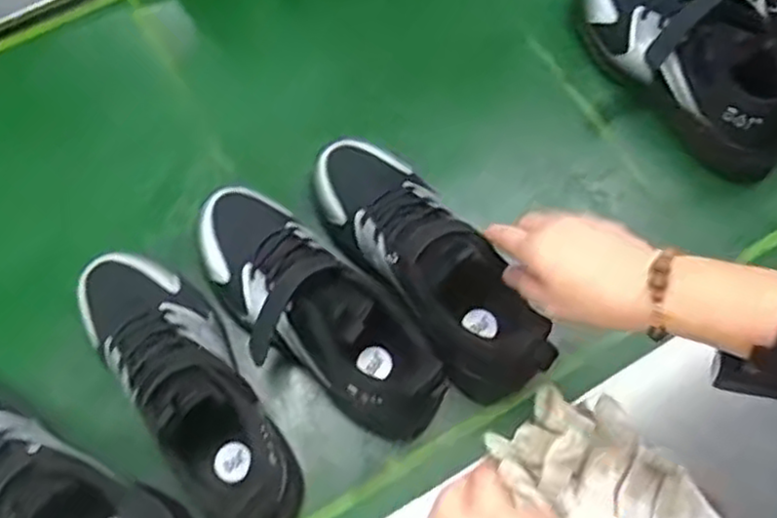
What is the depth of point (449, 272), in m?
0.520
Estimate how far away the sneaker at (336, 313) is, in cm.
56.0
